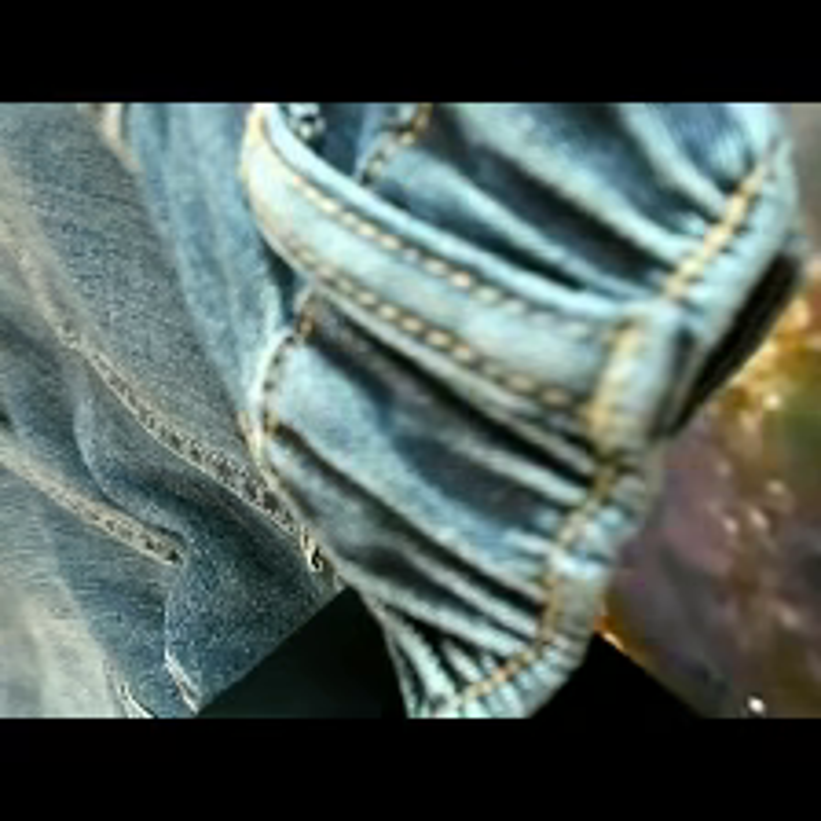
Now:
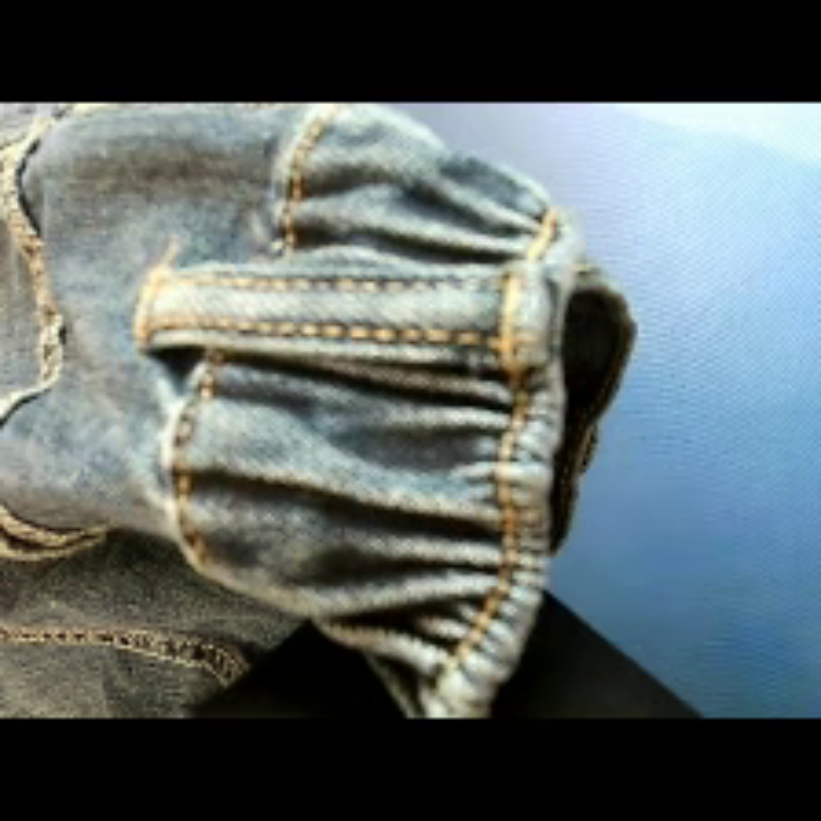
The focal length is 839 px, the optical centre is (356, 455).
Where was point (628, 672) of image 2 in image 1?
on the gripper
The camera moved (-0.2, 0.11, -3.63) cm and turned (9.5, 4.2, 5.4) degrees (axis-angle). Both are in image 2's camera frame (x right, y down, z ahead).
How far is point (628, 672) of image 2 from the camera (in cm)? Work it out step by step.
Same point in image 1: it moves with the camera, so can't triangulate
Estimated depth ≈ 10.8 cm
